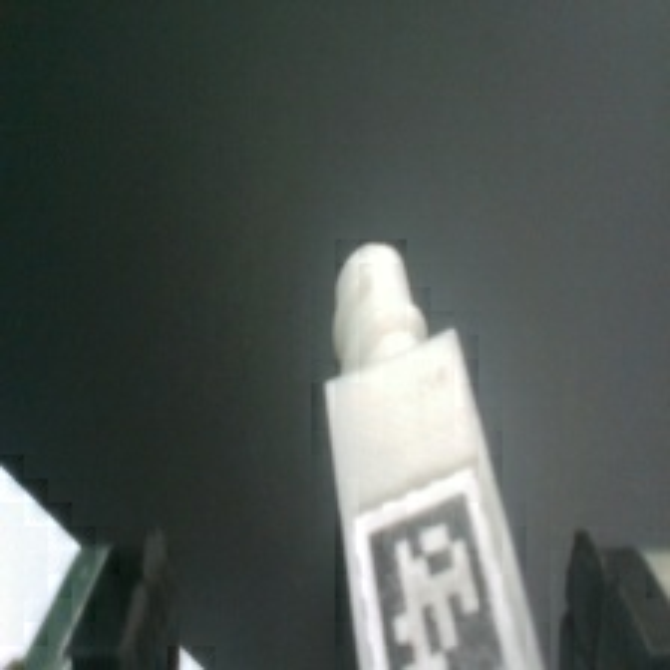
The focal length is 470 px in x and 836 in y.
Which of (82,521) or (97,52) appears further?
(97,52)

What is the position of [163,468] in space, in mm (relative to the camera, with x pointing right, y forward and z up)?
(-52, 140, -23)

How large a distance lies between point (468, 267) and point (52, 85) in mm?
195

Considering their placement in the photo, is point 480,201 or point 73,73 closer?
point 480,201

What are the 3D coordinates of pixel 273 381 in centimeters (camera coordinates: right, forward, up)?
(-2.0, 14.5, -0.9)

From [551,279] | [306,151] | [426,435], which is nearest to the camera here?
[426,435]

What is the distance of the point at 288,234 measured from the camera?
0.544 feet

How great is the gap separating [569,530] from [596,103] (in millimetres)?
94

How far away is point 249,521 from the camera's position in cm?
13.0

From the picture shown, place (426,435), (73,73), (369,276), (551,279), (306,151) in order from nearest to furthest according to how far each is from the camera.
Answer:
1. (426,435)
2. (369,276)
3. (551,279)
4. (306,151)
5. (73,73)

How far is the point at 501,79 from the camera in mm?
177

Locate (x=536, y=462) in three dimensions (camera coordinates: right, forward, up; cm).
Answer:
(5.1, 12.3, -1.9)

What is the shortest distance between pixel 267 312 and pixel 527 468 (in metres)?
0.083

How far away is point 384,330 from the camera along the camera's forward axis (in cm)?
11.2

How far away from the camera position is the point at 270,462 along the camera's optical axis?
0.444ft

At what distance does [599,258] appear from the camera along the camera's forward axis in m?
0.143

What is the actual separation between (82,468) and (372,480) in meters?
0.099

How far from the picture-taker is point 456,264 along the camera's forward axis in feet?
0.492

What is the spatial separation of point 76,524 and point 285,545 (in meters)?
0.063

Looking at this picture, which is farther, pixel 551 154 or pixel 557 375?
pixel 551 154

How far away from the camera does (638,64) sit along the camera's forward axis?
16.9 cm

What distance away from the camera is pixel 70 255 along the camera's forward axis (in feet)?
0.586

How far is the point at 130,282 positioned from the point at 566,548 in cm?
14.6
